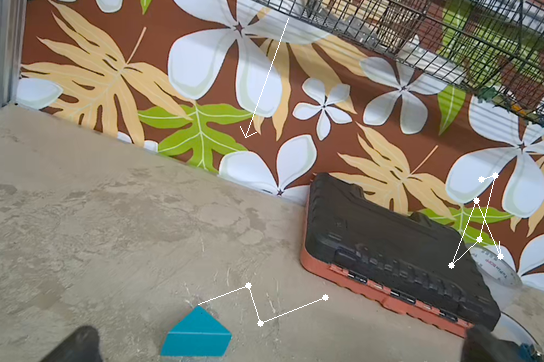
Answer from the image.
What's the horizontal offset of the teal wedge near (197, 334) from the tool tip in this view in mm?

left 70

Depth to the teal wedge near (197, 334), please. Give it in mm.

320

